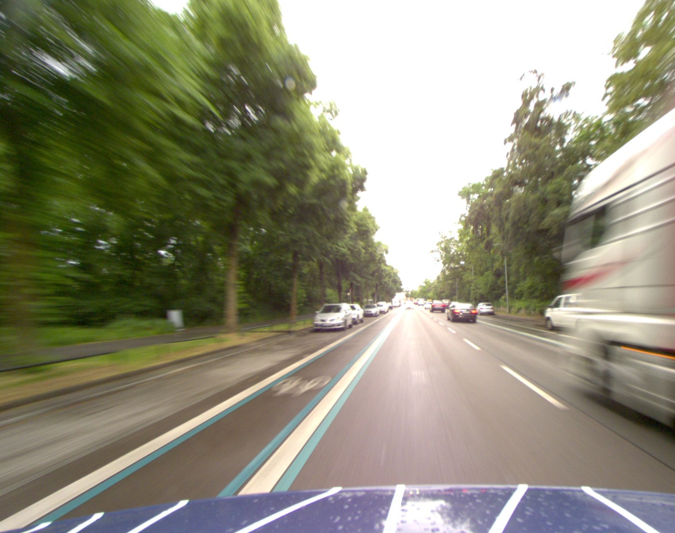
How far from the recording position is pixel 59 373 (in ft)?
27.8

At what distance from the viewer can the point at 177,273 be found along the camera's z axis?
97.5ft

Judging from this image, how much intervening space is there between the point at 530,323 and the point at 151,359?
22.1 m

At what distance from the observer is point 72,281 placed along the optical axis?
8.23 m

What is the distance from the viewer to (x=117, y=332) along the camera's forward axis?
17335 millimetres

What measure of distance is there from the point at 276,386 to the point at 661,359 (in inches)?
260

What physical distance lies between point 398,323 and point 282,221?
10.5 m

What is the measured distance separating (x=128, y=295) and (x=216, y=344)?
12415 millimetres

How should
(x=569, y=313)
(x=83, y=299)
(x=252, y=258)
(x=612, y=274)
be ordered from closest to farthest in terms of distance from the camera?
(x=612, y=274) → (x=569, y=313) → (x=83, y=299) → (x=252, y=258)

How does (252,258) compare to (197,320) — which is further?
(252,258)

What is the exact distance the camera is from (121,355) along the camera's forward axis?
11.7 metres

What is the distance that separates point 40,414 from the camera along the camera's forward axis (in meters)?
6.39

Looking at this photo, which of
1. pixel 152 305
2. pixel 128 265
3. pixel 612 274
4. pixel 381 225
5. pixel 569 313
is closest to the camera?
pixel 612 274

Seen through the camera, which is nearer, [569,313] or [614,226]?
[614,226]

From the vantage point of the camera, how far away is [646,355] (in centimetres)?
340

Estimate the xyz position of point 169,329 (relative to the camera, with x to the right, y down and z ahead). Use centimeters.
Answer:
(-795, 318, 1921)

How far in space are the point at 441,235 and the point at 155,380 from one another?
2841 inches

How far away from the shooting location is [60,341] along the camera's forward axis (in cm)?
1493

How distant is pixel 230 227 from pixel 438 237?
60.6 m

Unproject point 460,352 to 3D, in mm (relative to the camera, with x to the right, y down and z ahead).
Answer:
(3780, 2632, 10404)

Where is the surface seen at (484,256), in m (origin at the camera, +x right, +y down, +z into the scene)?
(26.92, -1.88, 62.66)

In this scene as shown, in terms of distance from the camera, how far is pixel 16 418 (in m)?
6.18

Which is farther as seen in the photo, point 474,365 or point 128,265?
point 128,265
